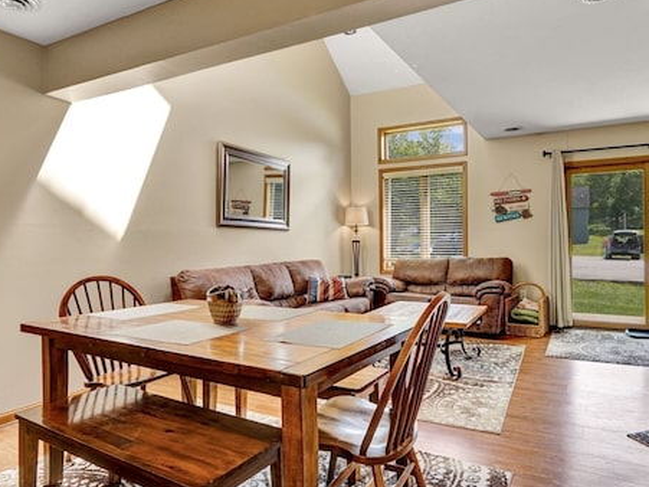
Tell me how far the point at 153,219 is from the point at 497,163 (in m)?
4.22

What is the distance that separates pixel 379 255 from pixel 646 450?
449 centimetres

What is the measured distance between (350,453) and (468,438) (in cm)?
126

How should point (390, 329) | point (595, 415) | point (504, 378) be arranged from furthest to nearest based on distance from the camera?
point (504, 378)
point (595, 415)
point (390, 329)

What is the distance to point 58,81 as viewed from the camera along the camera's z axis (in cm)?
292

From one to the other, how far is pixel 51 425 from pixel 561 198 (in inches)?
206

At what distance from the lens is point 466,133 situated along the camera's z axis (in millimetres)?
5637

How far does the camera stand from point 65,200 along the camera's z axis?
3.13m

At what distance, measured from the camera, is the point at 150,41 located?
2.45 m

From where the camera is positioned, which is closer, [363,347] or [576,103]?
[363,347]

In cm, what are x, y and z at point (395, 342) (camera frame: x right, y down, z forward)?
(26, 36, 153)

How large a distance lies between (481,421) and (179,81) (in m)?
3.63

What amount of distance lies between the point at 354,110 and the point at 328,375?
5.90 m

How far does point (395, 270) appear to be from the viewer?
578cm

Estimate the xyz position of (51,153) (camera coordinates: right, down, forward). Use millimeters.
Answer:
(-1814, -606, 3054)

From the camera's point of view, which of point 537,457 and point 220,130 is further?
point 220,130

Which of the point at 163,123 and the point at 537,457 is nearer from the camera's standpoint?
the point at 537,457

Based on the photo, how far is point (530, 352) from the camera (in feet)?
12.9

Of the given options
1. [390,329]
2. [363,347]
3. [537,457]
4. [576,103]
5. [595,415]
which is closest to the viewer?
[363,347]

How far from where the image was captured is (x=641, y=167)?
4609mm

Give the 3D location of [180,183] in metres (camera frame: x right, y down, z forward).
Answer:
(-1.25, -0.53, 3.89)

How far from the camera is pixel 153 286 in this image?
366 centimetres

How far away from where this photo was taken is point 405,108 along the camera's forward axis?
239 inches
